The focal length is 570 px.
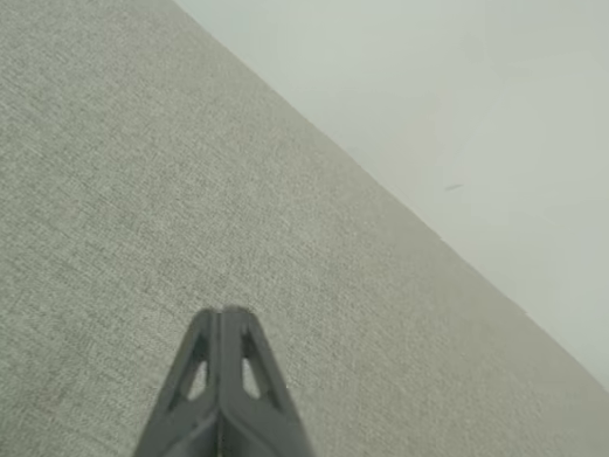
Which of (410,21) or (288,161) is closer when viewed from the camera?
(288,161)

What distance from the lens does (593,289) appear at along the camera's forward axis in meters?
0.738

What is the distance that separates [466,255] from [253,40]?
0.354m

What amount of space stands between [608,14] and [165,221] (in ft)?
1.704

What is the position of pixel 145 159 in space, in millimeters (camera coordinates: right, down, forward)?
(-71, -31, 254)

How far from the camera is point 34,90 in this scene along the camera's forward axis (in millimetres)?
232

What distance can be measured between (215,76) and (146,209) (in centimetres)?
16.8

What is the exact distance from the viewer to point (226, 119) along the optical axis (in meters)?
0.338

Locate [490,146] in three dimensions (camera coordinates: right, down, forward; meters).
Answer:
(0.194, -0.083, 0.658)

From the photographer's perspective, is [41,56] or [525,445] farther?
[525,445]

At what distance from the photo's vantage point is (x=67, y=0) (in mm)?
305

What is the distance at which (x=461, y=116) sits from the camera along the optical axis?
0.645 metres

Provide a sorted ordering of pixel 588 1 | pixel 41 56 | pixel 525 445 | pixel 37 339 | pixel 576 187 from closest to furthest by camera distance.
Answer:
pixel 37 339
pixel 41 56
pixel 525 445
pixel 588 1
pixel 576 187

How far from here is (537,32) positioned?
59.9 cm

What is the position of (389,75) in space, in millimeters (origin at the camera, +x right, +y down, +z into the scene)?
(84, -153, 626)

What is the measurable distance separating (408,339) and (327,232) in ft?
0.243

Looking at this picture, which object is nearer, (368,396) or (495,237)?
(368,396)

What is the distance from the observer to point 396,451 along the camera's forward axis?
0.814 ft

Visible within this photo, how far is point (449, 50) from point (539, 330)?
28.3cm

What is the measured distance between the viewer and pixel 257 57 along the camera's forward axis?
2.027 feet

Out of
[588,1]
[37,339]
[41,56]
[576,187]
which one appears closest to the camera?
[37,339]

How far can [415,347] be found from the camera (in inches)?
12.46

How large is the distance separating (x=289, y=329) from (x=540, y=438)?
213 mm
